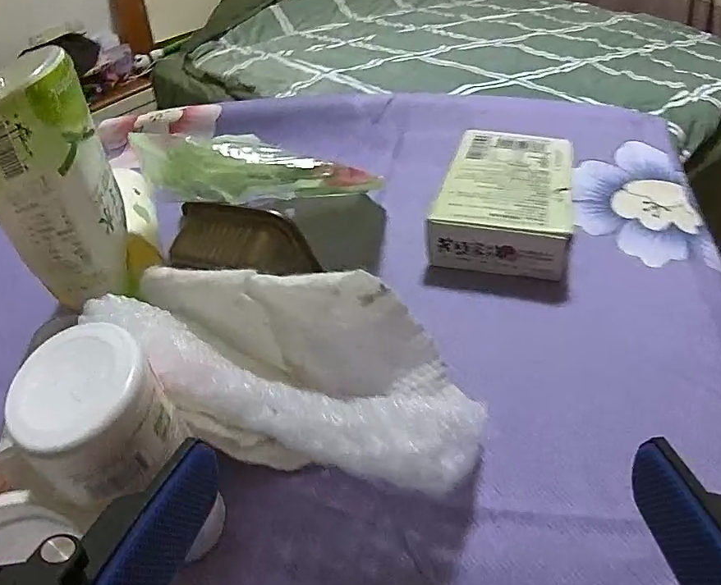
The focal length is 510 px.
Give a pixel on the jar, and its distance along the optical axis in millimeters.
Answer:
[88,416], 109 millimeters

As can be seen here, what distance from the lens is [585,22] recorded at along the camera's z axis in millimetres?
1605

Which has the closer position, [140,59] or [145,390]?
[145,390]

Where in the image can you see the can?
(47, 186)

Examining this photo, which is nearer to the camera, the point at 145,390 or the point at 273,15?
the point at 145,390

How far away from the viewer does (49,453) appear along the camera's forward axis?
0.10 m

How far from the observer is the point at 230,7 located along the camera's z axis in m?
1.80

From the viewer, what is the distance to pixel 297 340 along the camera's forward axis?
0.624 feet

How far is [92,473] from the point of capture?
11.0cm

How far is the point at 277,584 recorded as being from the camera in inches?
5.91

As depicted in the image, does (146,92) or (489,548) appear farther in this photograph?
(146,92)

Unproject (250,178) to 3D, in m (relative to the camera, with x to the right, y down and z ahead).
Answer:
(-0.052, -0.053, 0.230)

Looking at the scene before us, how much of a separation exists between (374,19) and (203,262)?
1.92 m

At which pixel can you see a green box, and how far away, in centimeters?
(502, 207), 25.3 centimeters

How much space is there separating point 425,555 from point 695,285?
0.661 ft

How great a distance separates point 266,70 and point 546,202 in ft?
4.09

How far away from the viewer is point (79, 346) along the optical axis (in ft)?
0.42

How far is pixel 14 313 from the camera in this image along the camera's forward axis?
292 millimetres

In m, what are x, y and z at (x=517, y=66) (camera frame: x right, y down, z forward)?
(0.375, -0.564, 1.118)

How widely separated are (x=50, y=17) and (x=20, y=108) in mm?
2265
